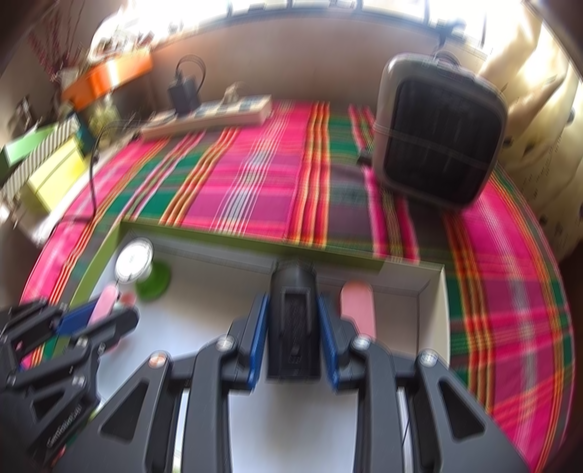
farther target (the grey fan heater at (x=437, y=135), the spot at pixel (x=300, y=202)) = the spot at pixel (x=300, y=202)
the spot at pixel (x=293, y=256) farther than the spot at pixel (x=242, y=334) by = 4.6 centimetres
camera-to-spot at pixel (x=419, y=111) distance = 12.7 centimetres
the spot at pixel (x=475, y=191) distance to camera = 14.4 centimetres
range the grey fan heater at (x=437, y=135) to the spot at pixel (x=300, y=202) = 13.3 centimetres
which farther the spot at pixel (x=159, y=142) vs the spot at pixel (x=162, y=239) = the spot at pixel (x=159, y=142)
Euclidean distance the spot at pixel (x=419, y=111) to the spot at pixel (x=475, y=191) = 8.7 centimetres
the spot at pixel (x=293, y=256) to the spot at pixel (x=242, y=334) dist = 5.9 centimetres
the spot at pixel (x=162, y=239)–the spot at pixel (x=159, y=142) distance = 27.9 centimetres
